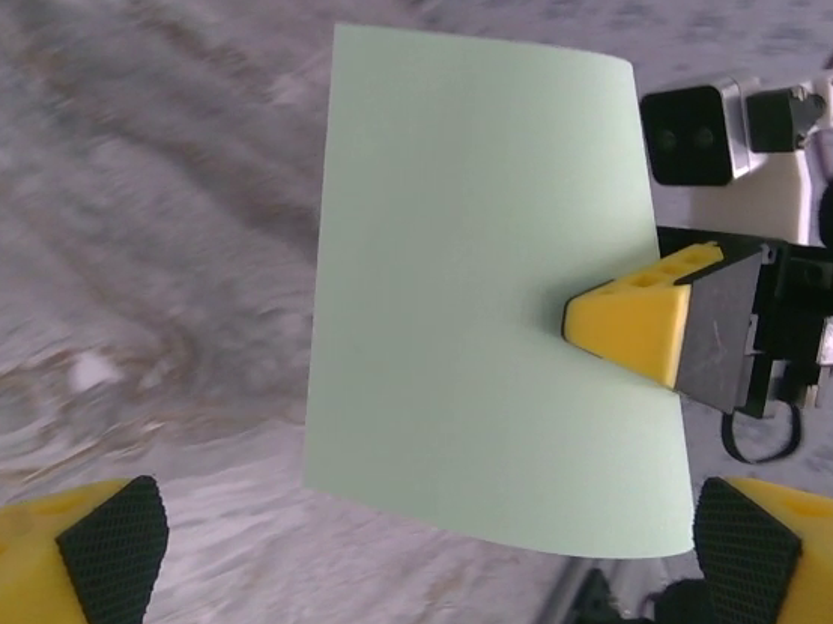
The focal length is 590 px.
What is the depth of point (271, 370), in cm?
35.2
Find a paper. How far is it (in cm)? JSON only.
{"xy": [489, 191], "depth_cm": 20.5}
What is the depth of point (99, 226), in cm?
29.4
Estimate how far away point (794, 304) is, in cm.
22.0
